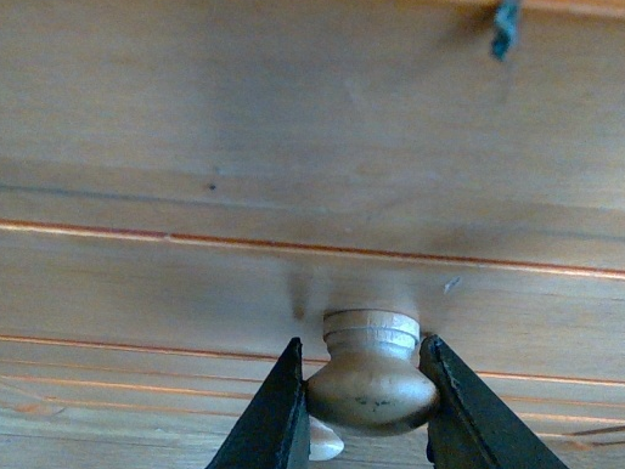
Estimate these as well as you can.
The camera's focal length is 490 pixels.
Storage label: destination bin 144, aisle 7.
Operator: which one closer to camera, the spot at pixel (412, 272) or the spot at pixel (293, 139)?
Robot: The spot at pixel (293, 139), it seems.
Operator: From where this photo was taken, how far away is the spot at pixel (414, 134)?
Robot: I'd estimate 4.5 cm.
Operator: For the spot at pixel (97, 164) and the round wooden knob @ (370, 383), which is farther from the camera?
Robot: the round wooden knob @ (370, 383)
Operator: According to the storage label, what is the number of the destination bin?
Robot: Bin 144.
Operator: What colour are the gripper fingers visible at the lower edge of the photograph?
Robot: The gripper fingers are black.
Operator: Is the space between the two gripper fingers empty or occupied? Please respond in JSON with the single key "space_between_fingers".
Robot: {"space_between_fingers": "occupied"}
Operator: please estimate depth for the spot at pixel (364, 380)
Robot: The camera is 7.7 cm from the spot at pixel (364, 380).
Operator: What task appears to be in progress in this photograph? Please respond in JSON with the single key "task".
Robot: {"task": "operating a wooden drawer by its knob"}
